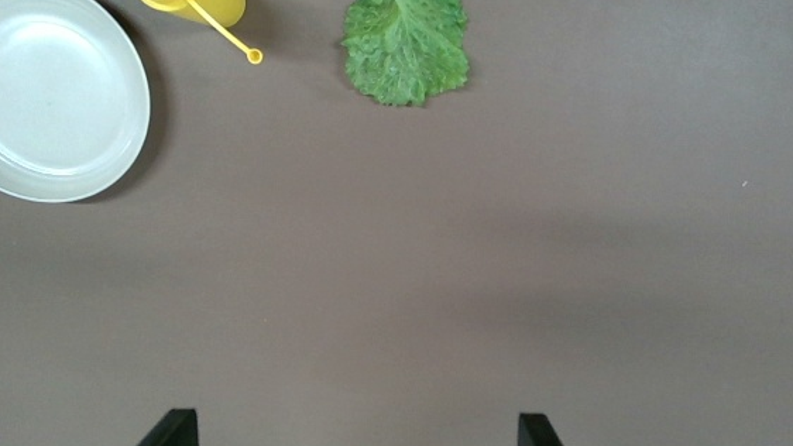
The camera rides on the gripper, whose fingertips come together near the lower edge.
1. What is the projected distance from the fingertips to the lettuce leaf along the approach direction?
0.337 m
